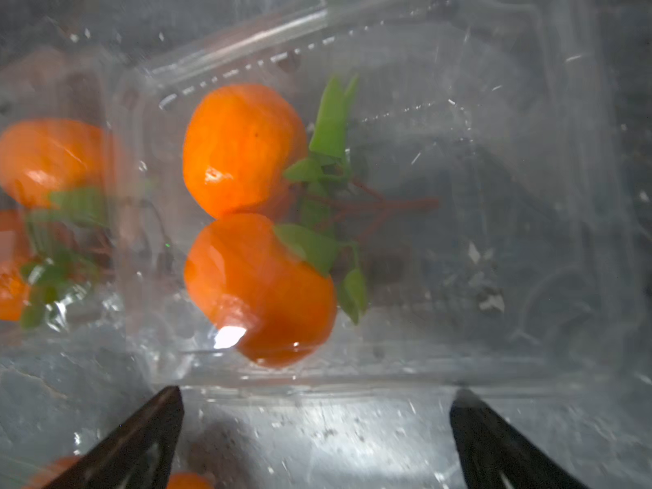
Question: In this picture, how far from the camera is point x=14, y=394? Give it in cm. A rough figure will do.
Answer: ~21 cm

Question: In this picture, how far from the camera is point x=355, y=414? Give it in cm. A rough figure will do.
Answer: ~15 cm

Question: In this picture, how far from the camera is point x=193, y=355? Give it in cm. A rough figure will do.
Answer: ~18 cm

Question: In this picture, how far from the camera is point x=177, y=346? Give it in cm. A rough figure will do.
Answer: ~18 cm

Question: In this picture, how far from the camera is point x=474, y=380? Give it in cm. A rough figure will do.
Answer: ~14 cm

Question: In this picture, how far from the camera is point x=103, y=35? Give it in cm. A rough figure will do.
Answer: ~20 cm

